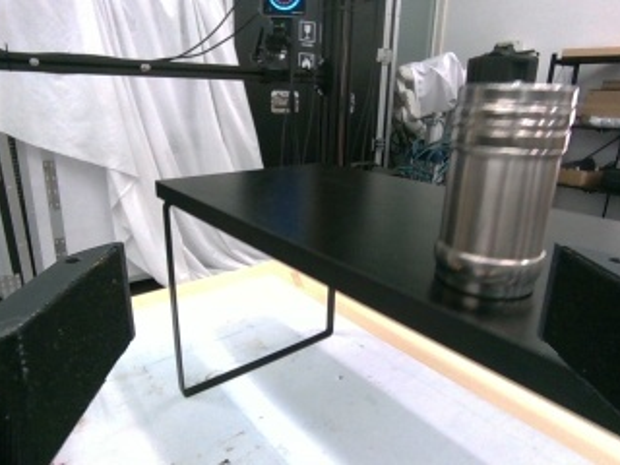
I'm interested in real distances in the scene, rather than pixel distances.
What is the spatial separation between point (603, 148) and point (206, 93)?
2.52 meters

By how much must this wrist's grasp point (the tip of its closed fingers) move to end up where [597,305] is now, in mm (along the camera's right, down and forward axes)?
(48, 7, -33)

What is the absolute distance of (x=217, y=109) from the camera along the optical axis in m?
1.90

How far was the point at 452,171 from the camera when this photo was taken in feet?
0.55

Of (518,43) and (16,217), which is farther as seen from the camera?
(518,43)

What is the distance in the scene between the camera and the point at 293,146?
2.20 m

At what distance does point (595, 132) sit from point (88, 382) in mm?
3350

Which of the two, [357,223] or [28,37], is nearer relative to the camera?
[357,223]

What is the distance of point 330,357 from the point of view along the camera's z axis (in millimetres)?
494

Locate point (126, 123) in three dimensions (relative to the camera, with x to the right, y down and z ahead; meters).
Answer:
(-0.740, -0.443, 1.673)

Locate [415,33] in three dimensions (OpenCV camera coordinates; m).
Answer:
(0.731, -1.378, 2.933)

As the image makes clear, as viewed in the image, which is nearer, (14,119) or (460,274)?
(460,274)

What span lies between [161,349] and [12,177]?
146.9 cm

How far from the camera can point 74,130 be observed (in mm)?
1585

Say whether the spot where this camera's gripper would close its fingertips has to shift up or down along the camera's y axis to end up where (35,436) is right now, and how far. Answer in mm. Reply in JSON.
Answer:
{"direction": "down", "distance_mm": 24}

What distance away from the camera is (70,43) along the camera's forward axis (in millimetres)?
1541

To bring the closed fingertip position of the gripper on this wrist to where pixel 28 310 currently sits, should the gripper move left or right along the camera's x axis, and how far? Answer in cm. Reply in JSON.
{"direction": "left", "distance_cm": 4.7}

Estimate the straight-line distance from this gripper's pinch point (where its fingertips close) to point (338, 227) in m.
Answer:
0.14

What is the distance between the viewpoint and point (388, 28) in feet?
8.34

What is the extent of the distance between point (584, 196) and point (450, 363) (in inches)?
117.01

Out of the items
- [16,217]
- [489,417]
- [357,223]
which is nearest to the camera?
[357,223]

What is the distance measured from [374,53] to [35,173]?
1.88m

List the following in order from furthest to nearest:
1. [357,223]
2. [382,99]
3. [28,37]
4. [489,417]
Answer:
[382,99], [28,37], [489,417], [357,223]

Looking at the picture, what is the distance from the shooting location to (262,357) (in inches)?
19.14

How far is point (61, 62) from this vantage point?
987mm

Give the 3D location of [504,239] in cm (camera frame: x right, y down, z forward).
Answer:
(7.1, 0.3, 15.7)

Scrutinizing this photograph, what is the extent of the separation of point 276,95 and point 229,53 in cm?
30.2
